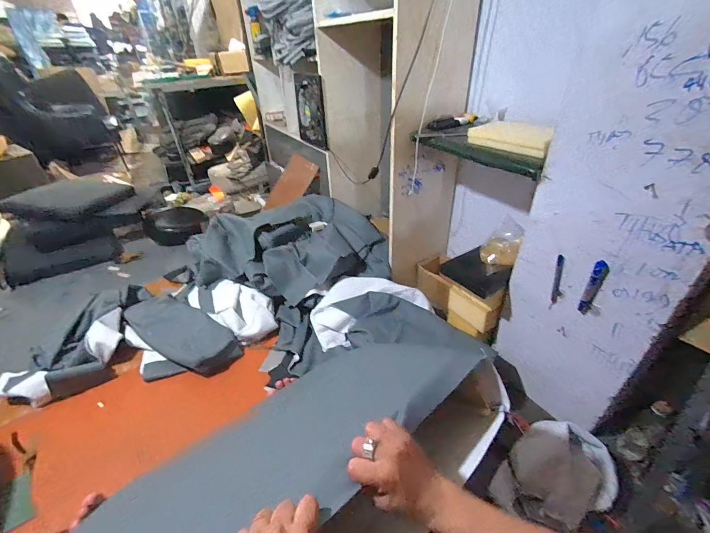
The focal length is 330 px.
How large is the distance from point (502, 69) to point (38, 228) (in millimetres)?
2025

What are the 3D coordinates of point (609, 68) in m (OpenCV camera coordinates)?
(0.442, -0.343, 0.567)

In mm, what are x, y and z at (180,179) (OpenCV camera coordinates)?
(-1172, -586, 2185)

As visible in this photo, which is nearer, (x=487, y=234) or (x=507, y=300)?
(x=507, y=300)

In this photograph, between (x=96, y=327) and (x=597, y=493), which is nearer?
(x=597, y=493)

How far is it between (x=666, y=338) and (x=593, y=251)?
19.8 cm

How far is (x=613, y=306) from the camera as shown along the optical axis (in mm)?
669

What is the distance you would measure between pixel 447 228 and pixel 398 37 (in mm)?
665

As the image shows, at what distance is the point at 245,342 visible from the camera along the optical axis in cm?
116.0

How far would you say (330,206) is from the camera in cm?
140.6

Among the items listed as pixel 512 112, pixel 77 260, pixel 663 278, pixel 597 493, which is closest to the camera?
pixel 663 278

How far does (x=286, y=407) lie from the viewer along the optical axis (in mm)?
729

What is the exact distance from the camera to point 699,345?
60.8cm

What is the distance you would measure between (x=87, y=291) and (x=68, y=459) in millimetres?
844

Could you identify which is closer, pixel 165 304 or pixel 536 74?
pixel 536 74

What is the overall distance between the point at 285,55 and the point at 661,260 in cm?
135.0

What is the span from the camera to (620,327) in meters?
0.673

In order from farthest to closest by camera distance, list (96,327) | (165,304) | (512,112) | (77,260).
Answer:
(77,260)
(165,304)
(96,327)
(512,112)

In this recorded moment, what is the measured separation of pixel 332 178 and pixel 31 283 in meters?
1.475

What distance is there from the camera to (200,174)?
216.9cm

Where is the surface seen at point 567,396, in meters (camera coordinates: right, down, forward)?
(0.553, 0.336, 0.847)

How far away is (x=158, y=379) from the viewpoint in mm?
1078

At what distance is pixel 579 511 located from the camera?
0.687 meters
